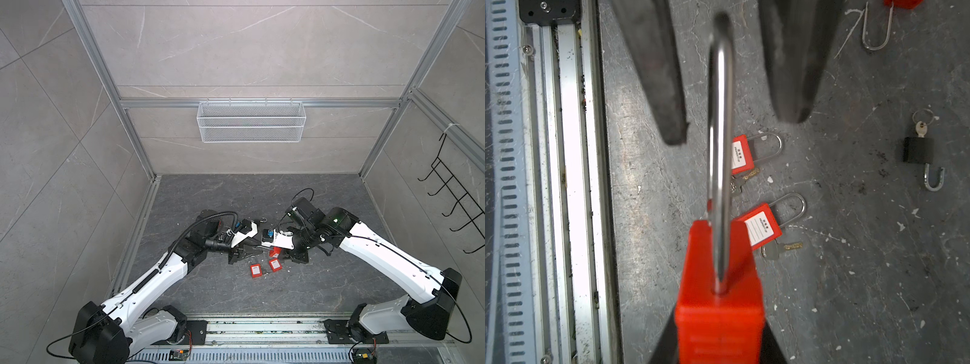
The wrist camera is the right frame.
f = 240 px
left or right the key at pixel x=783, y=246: Right.
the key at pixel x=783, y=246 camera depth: 29.5 centimetres.
